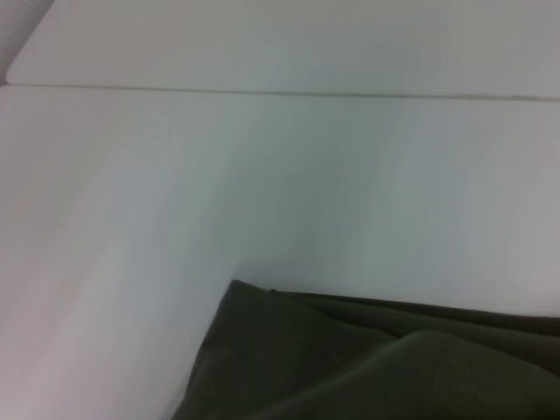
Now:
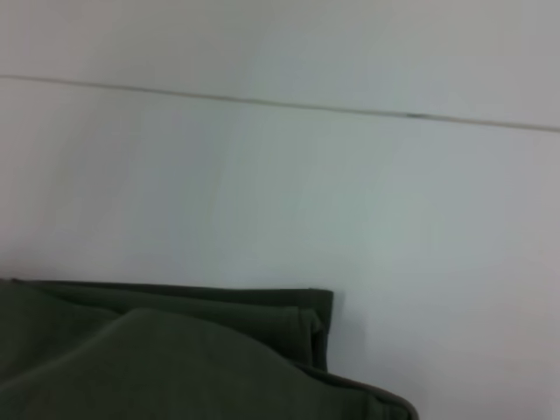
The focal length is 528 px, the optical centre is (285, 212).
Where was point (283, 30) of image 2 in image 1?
[546, 15]
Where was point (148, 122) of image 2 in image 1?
[393, 126]
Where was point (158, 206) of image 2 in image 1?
[414, 216]
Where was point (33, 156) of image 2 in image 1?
[278, 165]
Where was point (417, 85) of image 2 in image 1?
out of view
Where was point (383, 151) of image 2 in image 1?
out of view
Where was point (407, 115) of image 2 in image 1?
out of view
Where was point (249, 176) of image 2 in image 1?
[522, 181]
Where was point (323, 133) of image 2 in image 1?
out of view
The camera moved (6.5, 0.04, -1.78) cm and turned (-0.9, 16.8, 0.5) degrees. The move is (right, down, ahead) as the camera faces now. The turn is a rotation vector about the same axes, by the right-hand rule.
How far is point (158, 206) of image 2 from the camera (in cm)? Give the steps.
Match in image 1: (414, 216)
Lens distortion: small
With the camera's turn undone = (414, 216) rotated by (0.9, -16.8, -0.5) degrees = (257, 207)
Shift in x = 257 - 158 = 99 px
Pixels from centre = 257 - 285 = -28 px
Depth = (focal length * move right - pixels from centre * move ahead) / shift = (528 * 6.5 - (-28) * (-1.78)) / 99 = (3432 - 49.84) / 99 = 3382.16 / 99 = 34.2 cm
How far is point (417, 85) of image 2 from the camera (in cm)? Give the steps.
Match in image 1: out of view, so can't triangulate
Depth by eye: about 36.8 cm
